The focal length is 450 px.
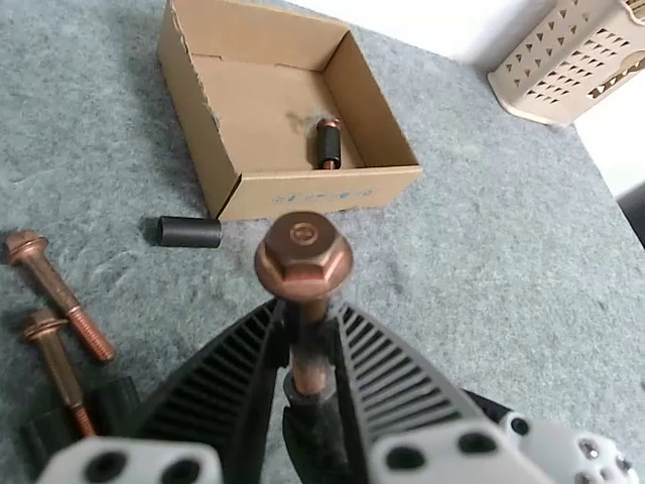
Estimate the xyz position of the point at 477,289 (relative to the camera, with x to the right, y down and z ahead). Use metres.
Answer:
(0.128, 0.039, 0.375)

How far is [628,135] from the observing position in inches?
28.99

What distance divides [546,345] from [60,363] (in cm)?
35.5

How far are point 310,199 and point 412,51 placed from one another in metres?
0.30

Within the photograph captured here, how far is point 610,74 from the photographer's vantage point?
0.52 meters

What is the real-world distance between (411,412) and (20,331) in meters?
0.20

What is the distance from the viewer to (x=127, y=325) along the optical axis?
23.2 cm

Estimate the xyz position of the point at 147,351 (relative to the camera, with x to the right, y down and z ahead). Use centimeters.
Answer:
(-8.8, 5.5, 23.0)

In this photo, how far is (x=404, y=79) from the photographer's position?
0.48 m

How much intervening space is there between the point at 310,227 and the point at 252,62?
32.3 centimetres

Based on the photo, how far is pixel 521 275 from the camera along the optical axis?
412mm

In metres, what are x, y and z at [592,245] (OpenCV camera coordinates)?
(0.294, 0.004, 0.497)

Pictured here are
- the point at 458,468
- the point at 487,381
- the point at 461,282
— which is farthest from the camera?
the point at 461,282

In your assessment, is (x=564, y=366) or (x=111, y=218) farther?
(x=564, y=366)

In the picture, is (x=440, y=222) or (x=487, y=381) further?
(x=440, y=222)

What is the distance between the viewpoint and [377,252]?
34.2 cm

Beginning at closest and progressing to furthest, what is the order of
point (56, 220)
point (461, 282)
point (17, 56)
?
point (56, 220), point (17, 56), point (461, 282)

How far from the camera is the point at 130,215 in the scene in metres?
0.26

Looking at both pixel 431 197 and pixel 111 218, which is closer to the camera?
pixel 111 218

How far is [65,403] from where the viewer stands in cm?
19.9

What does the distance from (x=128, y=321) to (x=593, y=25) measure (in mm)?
508

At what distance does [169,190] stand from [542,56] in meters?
0.44

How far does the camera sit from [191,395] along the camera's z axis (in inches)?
3.80
